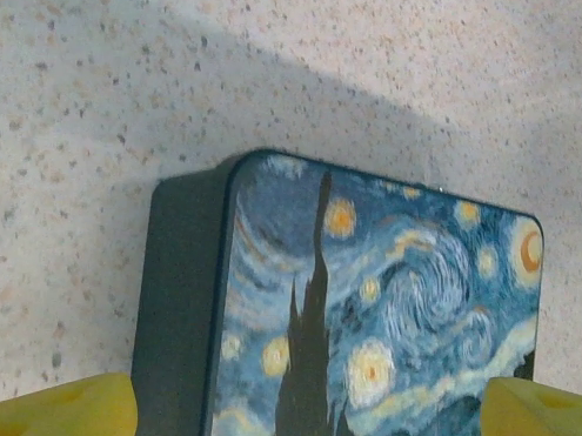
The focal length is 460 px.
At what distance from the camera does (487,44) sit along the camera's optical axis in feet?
1.061

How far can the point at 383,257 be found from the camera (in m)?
0.157

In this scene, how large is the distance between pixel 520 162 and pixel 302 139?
0.679 feet

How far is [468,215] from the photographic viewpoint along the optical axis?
0.607 feet

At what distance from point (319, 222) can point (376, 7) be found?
175 mm

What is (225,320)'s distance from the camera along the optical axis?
12.5cm

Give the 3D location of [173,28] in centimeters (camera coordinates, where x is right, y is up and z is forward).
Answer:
(-4.9, 7.9, 19.4)

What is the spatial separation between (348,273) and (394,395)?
0.167 feet

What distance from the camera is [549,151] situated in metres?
0.375

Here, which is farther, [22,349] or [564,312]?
[564,312]

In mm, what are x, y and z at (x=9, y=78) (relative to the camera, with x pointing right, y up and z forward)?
(-97, 48, 161)

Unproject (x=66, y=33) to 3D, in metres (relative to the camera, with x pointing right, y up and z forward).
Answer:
(-0.082, 0.068, 0.171)

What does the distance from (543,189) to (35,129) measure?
0.362 m

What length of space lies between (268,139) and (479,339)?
13.0cm

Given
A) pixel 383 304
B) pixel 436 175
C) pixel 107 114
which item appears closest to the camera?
pixel 383 304

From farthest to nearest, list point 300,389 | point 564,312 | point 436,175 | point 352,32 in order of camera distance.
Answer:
point 564,312 → point 436,175 → point 352,32 → point 300,389

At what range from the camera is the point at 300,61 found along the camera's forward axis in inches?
9.07

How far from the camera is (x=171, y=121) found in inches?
7.60

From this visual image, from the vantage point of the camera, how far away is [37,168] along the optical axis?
0.541 feet

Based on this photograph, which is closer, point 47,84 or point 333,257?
point 333,257

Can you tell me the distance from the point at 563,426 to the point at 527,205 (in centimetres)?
32.5

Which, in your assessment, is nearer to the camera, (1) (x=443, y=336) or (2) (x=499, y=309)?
(1) (x=443, y=336)

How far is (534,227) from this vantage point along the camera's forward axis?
0.214m
